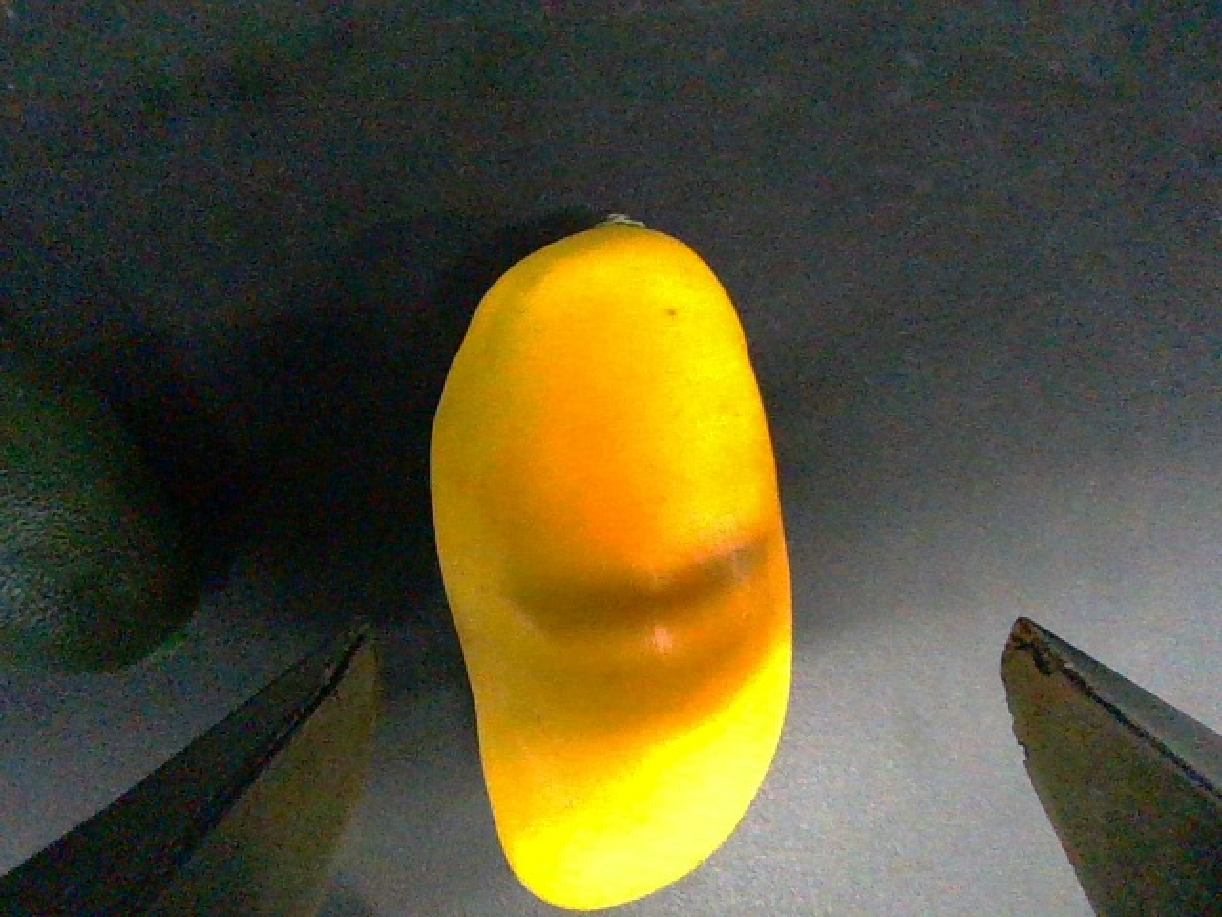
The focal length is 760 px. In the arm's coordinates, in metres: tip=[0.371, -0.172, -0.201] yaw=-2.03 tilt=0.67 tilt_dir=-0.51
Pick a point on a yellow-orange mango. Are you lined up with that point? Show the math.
Yellow-orange mango: pixel (611, 575)
Where the gripper would land if lowered straight down: (663, 632)
Gap right in the picture ≈ -0.008 m
Gap up in the picture ≈ 0.007 m
Picture right, in the arm's axes = (cos(yaw), sin(yaw)) = (cos(-2.03), sin(-2.03)) = (-0.443, -0.896)
Picture up, in the arm's axes = (-sin(yaw), cos(yaw)) = (0.896, -0.443)
Move = gap right * picture right + gap up * picture up = -0.008 * (-0.443, -0.896) + 0.007 * (0.896, -0.443) = (0.010, 0.004) m
Goal = tip + move = (0.371, -0.172) + (0.010, 0.004) = (0.381, -0.168) m
Distance to move = sqrt(0.010^2 + 0.004^2) = 0.011 m
Lined up (within 0.02 m)? 0.011 < 0.02, so yes
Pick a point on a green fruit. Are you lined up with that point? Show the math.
Green fruit: pixel (67, 518)
Where the gripper would land if lowered straight down: (663, 632)
Gap right in the picture ≈ -0.094 m
Gap up in the picture ≈ 0.015 m
Picture right, in the arm's axes = (cos(yaw), sin(yaw)) = (cos(-2.03), sin(-2.03)) = (-0.443, -0.896)
Picture up, in the arm's axes = (-sin(yaw), cos(yaw)) = (0.896, -0.443)
Move = gap right * picture right + gap up * picture up = -0.094 * (-0.443, -0.896) + 0.015 * (0.896, -0.443) = (0.055, 0.078) m
Goal = tip + move = (0.371, -0.172) + (0.055, 0.078) = (0.426, -0.094) m
Distance to move = sqrt(0.055^2 + 0.078^2) = 0.095 m
Lined up (within 0.02 m)? 0.095 >= 0.02, so no
